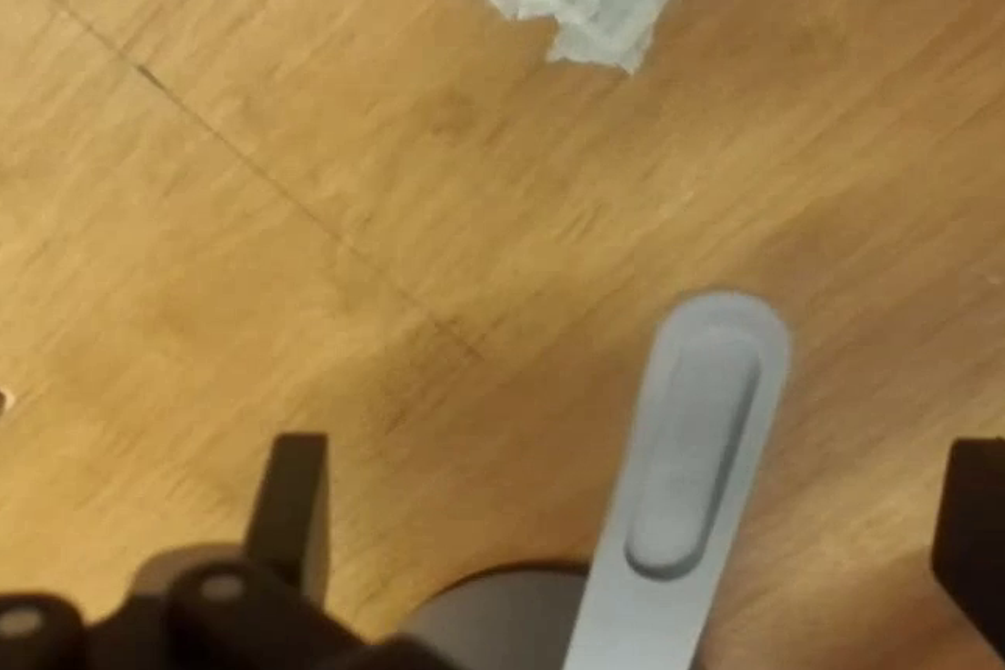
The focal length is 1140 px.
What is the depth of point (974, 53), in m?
0.186
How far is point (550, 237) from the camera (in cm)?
20.8
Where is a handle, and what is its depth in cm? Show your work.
Location: (681, 476)
Edges: (609, 502), (735, 539)
Size in the image = √((735 − 609)² + (539 − 502)²) = 131 px
Real size ≈ 1.9 cm
Distance from the camera = focal length × real size ÷ size in the image = 1140 × 1.9 ÷ 131 = 16.5 cm
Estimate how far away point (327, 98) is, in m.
0.199
